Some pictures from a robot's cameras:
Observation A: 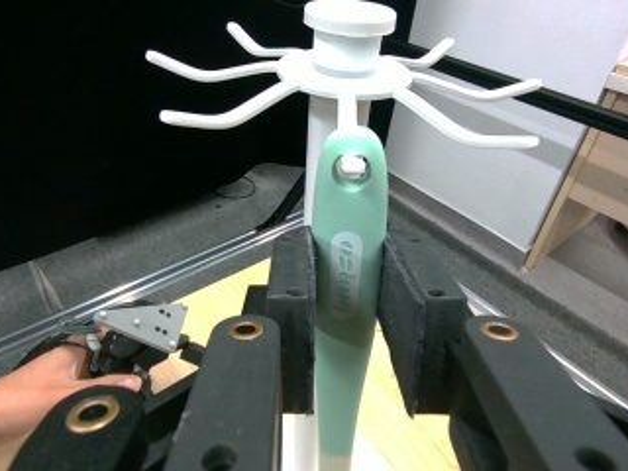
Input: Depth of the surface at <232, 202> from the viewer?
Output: 1.78 m.
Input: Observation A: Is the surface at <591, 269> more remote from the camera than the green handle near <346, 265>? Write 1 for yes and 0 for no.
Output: 1
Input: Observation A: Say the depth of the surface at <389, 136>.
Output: That's 1.80 m.
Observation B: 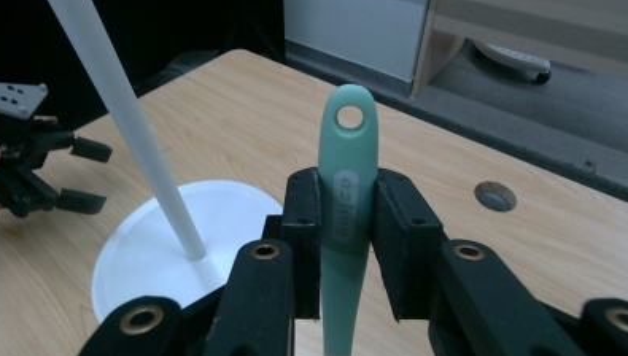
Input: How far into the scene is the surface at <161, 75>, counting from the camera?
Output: About 1.67 m from the camera.
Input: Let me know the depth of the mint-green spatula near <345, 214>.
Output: That's 0.11 m.
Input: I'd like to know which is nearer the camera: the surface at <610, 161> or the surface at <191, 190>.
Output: The surface at <191, 190> is closer.
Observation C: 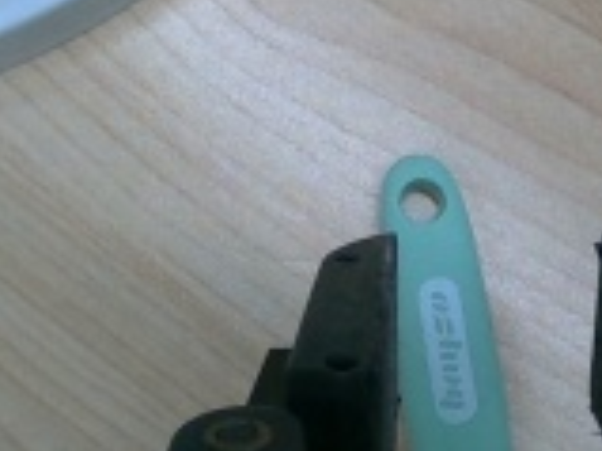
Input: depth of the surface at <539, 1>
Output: 0.15 m from the camera.
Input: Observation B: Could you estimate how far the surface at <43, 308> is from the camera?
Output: Its depth is about 0.33 m.
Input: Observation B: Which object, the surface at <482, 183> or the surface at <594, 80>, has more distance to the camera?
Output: It would be the surface at <594, 80>.
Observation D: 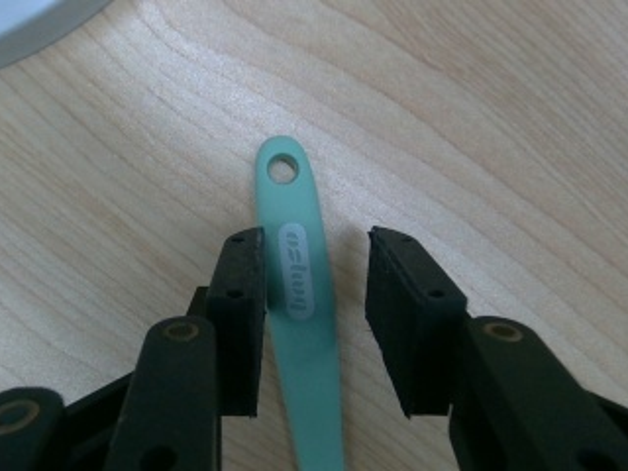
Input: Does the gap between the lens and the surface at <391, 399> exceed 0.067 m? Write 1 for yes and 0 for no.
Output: 1
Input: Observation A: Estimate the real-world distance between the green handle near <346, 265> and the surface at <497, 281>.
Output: Just about 1.57 m.
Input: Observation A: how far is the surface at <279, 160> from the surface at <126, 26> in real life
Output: Around 0.82 m, point to point.
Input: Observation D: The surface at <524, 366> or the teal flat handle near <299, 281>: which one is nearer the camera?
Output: I'd say the surface at <524, 366>.
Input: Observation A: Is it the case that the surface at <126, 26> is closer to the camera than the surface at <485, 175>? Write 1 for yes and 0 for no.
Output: 1
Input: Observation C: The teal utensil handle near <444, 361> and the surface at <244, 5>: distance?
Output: Close to 0.08 m.
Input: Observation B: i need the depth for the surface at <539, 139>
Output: I'd say 1.39 m.
